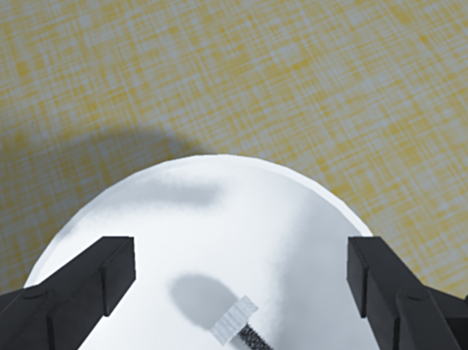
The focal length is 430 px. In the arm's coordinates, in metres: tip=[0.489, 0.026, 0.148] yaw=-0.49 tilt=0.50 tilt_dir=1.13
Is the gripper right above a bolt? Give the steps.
Bolt: pixel (241, 327)
Where the gripper would land: (253, 271)
Offset right in the image ≈ -0.003 m
Offset up in the image ≈ -0.021 m
Image right, in the arm's axes = (cos(yaw), sin(yaw)) = (cos(-0.49), sin(-0.49)) = (0.882, -0.471)
Image up, in the arm's axes = (-sin(yaw), cos(yaw)) = (0.471, 0.882)
Move = offset right * image right + offset up * image up = -0.003 * (0.882, -0.471) + (-0.021) * (0.471, 0.882) = (-0.013, -0.017) m
New position = tip + move = (0.489, 0.026) + (-0.013, -0.017) = (0.476, 0.009) m
Distance to move = sqrt((-0.013)^2 + (-0.017)^2) = 0.021 m
Lined up (within 0.02 m)? 0.021 >= 0.02, so no
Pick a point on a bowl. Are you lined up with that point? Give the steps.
Bowl: pixel (216, 260)
Where the gripper would land: (253, 271)
Offset right in the image ≈ -0.016 m
Offset up in the image ≈ 0.005 m
Image right, in the arm's axes = (cos(yaw), sin(yaw)) = (cos(-0.49), sin(-0.49)) = (0.882, -0.471)
Image up, in the arm's axes = (-sin(yaw), cos(yaw)) = (0.471, 0.882)
Move = offset right * image right + offset up * image up = -0.016 * (0.882, -0.471) + 0.005 * (0.471, 0.882) = (-0.012, 0.012) m
New position = tip + move = (0.489, 0.026) + (-0.012, 0.012) = (0.477, 0.038) m
Distance to move = sqrt((-0.012)^2 + 0.012^2) = 0.017 m
Lined up (within 0.02 m)? 0.017 < 0.02, so yes
